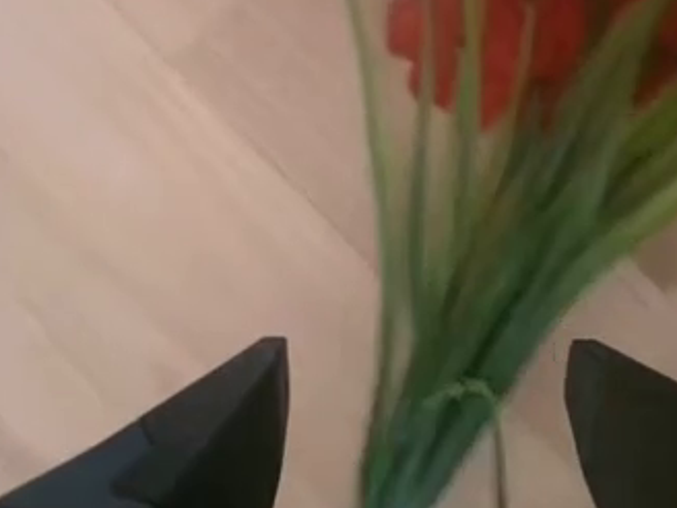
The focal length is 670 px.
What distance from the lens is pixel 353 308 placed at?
0.542ft

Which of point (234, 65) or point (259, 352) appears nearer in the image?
point (259, 352)

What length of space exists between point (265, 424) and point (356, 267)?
84 millimetres

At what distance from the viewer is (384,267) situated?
0.16 meters

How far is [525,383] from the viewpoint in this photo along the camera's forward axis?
161 millimetres

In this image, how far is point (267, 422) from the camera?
8.5 centimetres

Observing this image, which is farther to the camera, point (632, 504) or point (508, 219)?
point (508, 219)

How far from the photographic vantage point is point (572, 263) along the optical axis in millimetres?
154

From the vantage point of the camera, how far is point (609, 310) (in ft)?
0.52

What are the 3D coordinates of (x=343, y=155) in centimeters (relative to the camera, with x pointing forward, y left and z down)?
(16.6, -0.2, -2.4)

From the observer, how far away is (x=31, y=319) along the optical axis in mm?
172

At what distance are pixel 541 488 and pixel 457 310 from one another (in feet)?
0.16

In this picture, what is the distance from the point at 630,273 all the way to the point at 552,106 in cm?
4.5

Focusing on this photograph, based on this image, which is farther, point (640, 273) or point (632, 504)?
point (640, 273)

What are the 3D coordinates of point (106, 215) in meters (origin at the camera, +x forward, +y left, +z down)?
(0.171, 0.058, -0.010)

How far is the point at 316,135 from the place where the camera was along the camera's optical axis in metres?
0.17

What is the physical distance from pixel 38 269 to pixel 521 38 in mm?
133

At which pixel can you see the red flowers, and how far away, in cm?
(517,149), 15.8 cm
